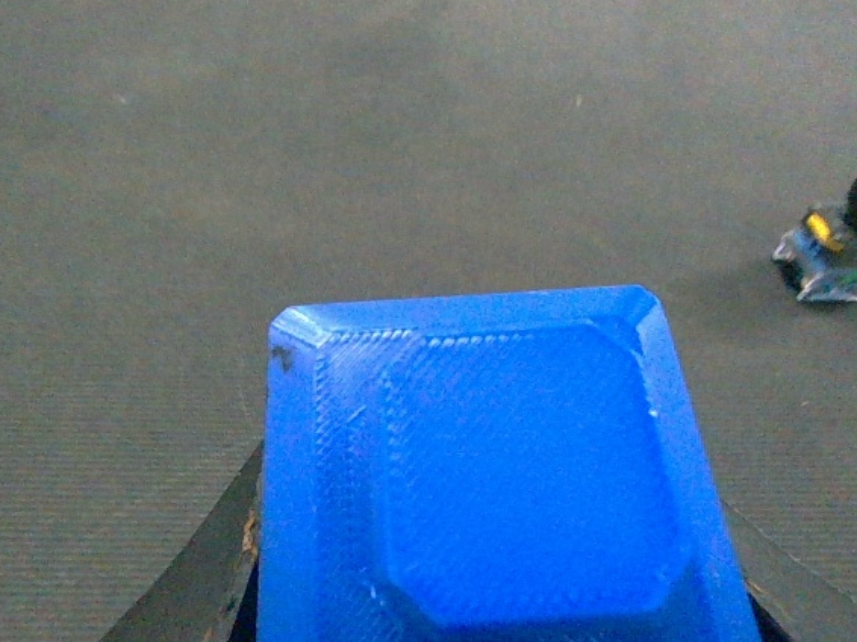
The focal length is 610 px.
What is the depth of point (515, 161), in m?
0.35
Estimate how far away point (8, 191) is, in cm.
31.5
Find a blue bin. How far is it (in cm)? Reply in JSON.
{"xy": [485, 474], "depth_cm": 6.1}
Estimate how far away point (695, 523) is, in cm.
6.1
